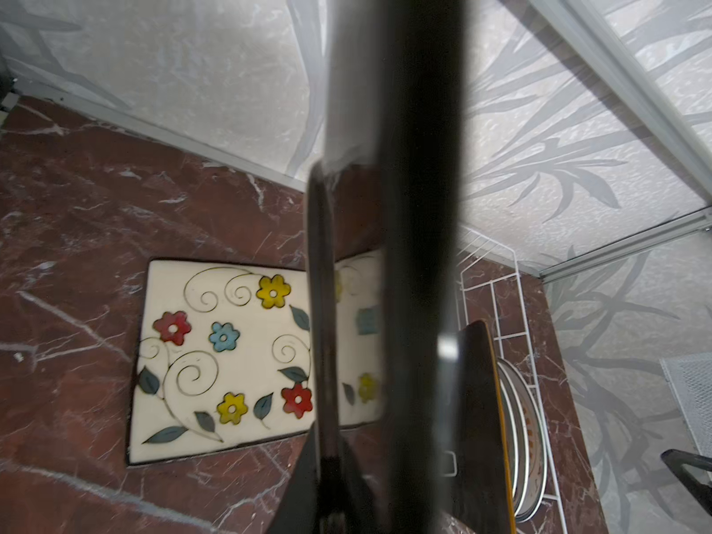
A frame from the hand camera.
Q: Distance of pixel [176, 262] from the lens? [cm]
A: Around 37.5 cm
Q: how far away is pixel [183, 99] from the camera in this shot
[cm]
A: Around 42.3 cm
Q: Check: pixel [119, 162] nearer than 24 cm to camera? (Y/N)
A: N
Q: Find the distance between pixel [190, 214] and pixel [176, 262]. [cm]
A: Around 7.9 cm
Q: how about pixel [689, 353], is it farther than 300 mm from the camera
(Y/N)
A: Y
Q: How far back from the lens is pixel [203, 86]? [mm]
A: Around 406 mm
